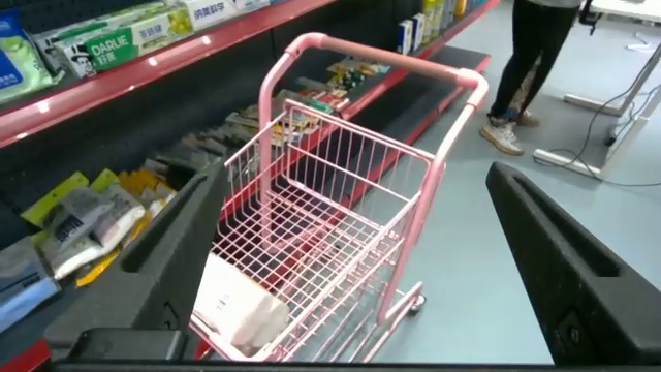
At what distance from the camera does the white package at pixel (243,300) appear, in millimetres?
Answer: 521 mm
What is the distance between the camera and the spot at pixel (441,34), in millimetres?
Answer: 1648 mm
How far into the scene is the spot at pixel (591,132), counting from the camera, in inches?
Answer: 76.0 in
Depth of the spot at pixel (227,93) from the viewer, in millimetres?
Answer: 1132 mm
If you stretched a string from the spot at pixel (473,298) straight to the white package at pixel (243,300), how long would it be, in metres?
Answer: 0.949 m
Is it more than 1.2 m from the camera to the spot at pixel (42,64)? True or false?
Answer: False
